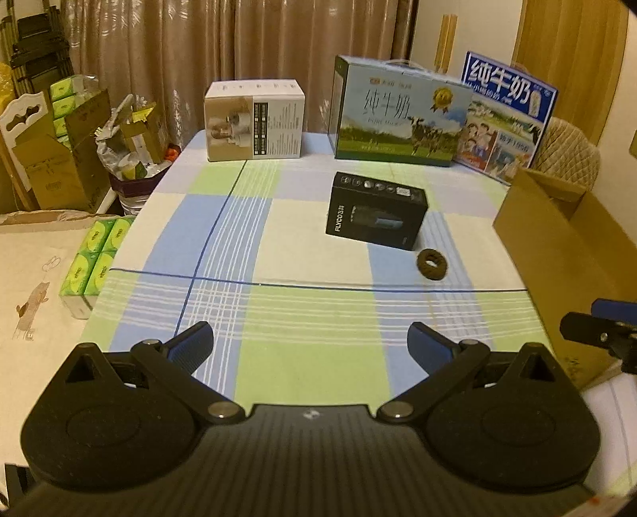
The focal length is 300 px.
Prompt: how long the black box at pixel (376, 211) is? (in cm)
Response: 12.6 centimetres

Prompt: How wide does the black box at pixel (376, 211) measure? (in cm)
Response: 8.9 centimetres

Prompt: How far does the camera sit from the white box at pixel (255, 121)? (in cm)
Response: 50.2 centimetres

